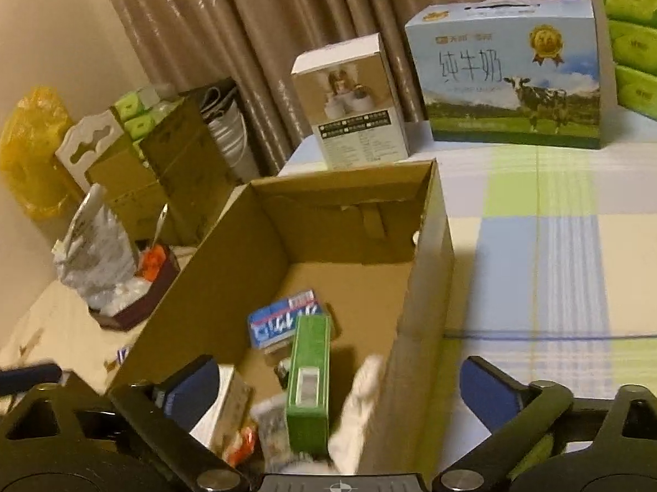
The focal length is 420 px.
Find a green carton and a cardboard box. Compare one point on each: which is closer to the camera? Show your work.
Green carton: pixel (308, 374), depth: about 31.2 cm
Cardboard box: pixel (505, 69), depth: about 49.8 cm
Compare the depths: 31.2 < 49.8
Closer to the camera: green carton
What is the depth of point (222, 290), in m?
0.413
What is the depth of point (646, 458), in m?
0.052
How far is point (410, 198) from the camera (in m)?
0.398
